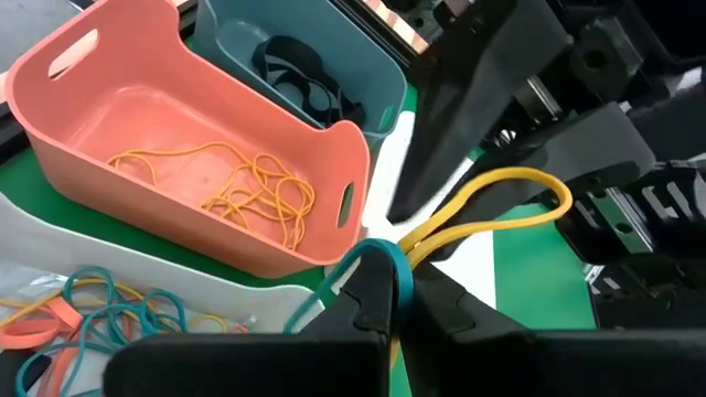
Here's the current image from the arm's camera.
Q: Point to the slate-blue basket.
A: (x=364, y=82)
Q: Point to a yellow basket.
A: No yellow basket visible
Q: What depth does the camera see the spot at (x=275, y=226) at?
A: 306 millimetres
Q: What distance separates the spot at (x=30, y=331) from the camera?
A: 176 millimetres
